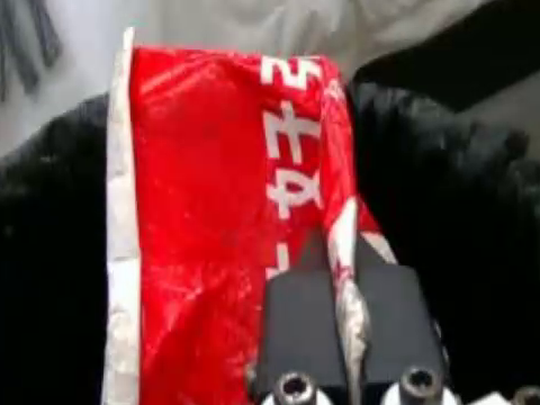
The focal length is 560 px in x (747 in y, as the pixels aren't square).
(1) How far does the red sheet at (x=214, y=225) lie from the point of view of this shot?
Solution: Roughly 14.8 centimeters from the viewpoint.
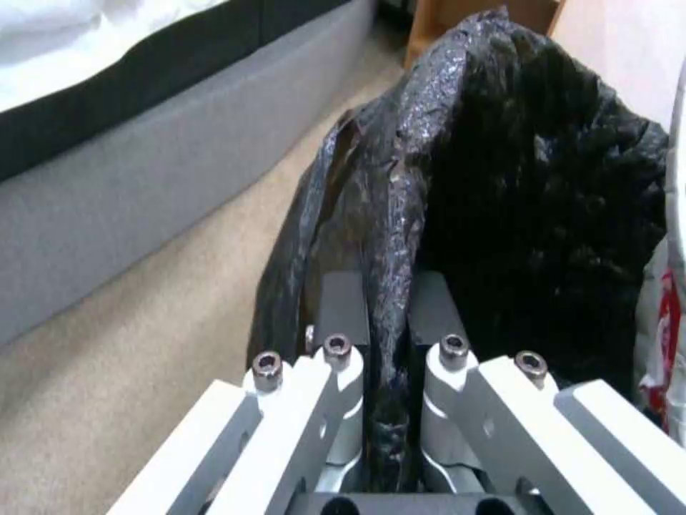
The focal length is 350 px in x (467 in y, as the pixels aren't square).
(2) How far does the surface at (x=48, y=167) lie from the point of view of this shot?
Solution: Roughly 38.5 centimeters from the viewpoint.
